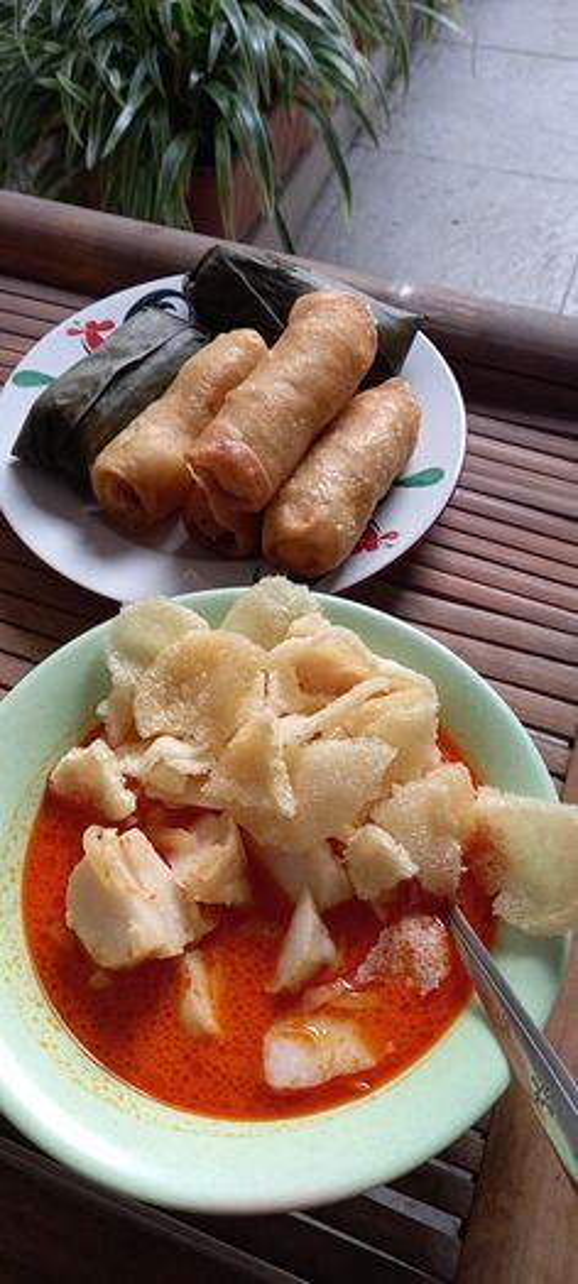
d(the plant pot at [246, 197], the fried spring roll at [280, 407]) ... 20.6 inches
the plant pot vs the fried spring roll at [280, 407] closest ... the fried spring roll
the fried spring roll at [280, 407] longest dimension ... 4.3 inches
